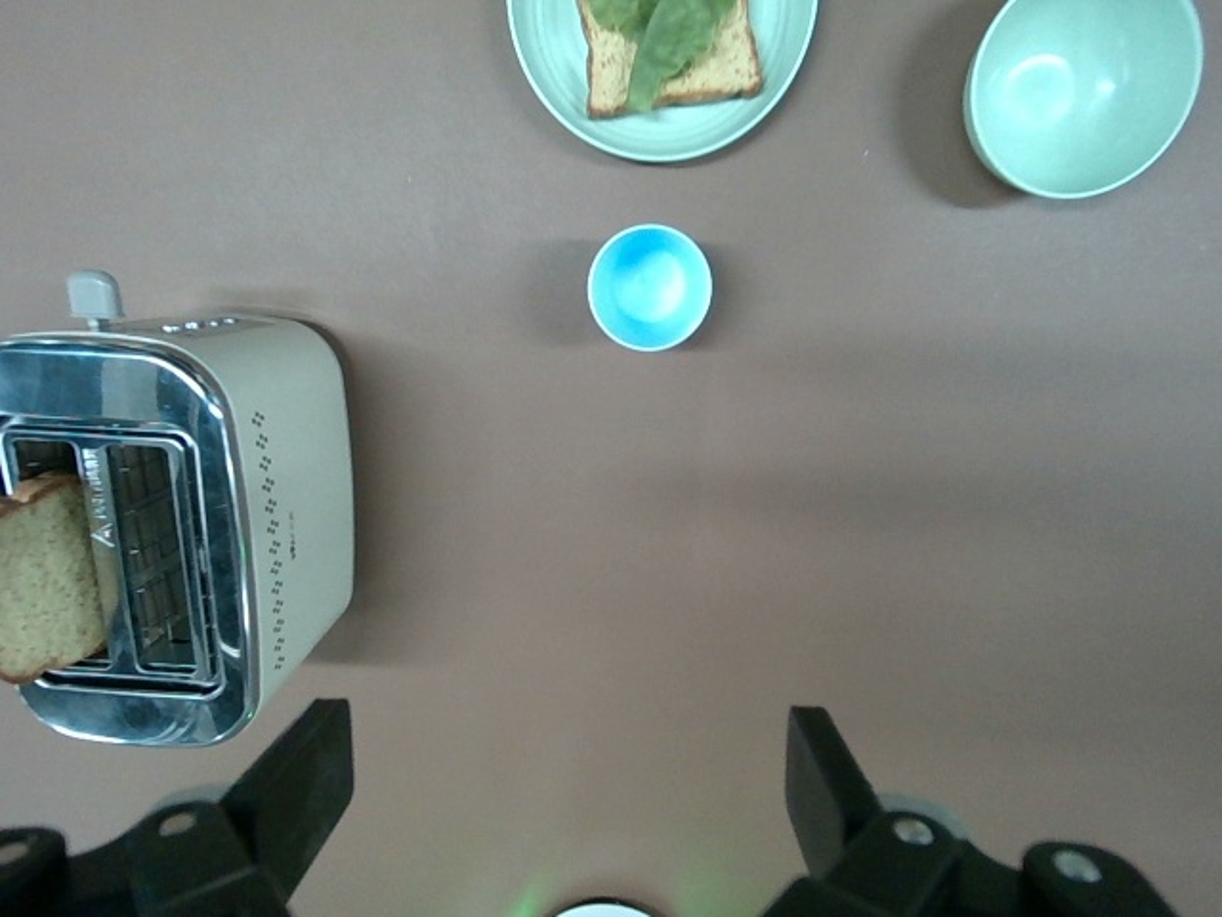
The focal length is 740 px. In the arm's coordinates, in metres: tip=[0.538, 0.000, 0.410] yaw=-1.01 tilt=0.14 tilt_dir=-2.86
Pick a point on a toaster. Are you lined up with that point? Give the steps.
Toaster: pixel (201, 428)
Going straight down, the gripper lands at: (624, 426)
Offset right in the image ≈ -0.220 m
Offset up in the image ≈ 0.034 m
Image right, in the arm's axes = (cos(yaw), sin(yaw)) = (cos(-1.01), sin(-1.01)) = (0.532, -0.847)
Image up, in the arm's axes = (-sin(yaw), cos(yaw)) = (0.847, 0.532)
Move = offset right * image right + offset up * image up = -0.220 * (0.532, -0.847) + 0.034 * (0.847, 0.532) = (-0.088, 0.204) m
New position = tip + move = (0.538, 0.000) + (-0.088, 0.204) = (0.450, 0.204) m
Distance to move = sqrt((-0.088)^2 + 0.204^2) = 0.222 m
Lined up (within 0.02 m)? 0.222 >= 0.02, so no
